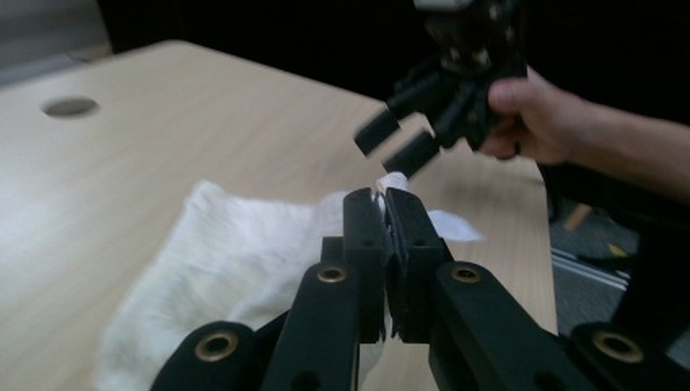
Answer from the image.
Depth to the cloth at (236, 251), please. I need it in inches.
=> 10 inches
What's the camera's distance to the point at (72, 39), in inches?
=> 55 inches
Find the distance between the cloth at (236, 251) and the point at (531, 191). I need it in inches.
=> 13 inches
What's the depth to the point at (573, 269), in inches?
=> 50 inches
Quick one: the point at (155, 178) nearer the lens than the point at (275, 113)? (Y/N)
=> Y
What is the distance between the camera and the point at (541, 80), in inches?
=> 11 inches
